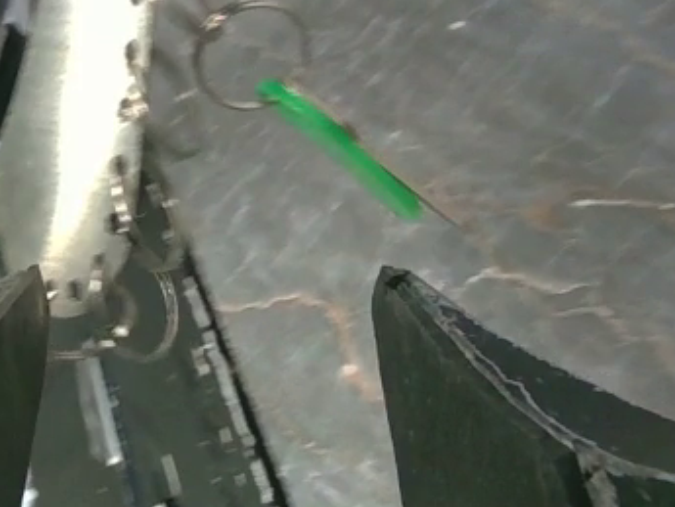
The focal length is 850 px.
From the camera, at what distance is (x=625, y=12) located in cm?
34.2

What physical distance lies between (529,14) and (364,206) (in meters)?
0.106

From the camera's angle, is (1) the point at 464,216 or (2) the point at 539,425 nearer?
(2) the point at 539,425

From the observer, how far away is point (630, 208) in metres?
0.308

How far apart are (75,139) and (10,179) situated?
2.5cm

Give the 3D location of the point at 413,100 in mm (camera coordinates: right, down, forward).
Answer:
(32, -67, 376)

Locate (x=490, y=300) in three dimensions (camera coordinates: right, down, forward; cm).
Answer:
(5.4, 1.6, 31.9)

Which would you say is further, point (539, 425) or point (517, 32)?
point (517, 32)

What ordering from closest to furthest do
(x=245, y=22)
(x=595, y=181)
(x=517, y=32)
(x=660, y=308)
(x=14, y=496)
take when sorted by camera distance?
(x=14, y=496) < (x=660, y=308) < (x=595, y=181) < (x=517, y=32) < (x=245, y=22)

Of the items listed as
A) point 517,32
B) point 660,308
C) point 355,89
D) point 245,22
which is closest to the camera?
point 660,308

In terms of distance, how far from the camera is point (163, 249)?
0.415 metres

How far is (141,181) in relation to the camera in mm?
439

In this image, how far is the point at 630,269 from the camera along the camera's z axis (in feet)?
0.981

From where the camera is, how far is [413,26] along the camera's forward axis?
39.4 cm

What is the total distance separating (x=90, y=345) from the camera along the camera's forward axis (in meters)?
0.408

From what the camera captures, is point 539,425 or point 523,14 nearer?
point 539,425

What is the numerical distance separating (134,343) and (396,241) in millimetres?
137

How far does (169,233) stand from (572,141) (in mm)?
195

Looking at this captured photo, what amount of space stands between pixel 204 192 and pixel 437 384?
1.050 ft

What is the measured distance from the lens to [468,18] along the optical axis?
38.0cm

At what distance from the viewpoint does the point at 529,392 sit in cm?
9.6

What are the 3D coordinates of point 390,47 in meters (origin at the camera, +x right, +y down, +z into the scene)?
(0.024, -0.096, 0.396)

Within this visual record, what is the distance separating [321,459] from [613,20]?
0.204 meters
